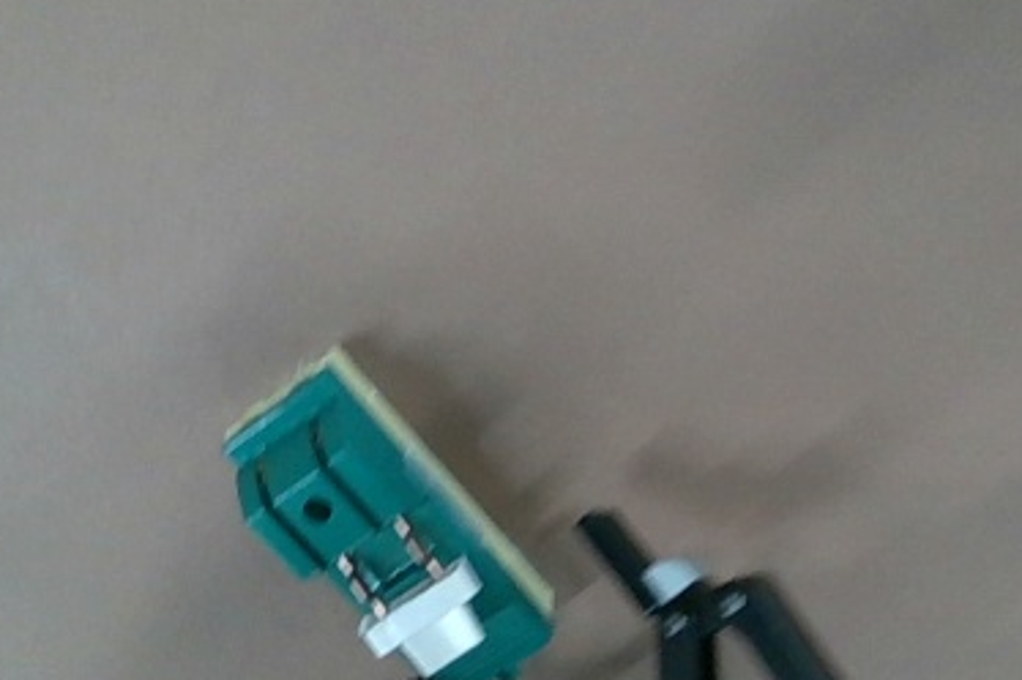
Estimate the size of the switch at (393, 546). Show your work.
Physical size ≈ 12.0 cm
Endpoints: (265, 402), (508, 676)
Apparent size = √((508 − 265)² + (676 − 402)²) = 366 px
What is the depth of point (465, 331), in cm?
34.3
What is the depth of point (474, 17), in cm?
31.1
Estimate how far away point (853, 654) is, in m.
0.389
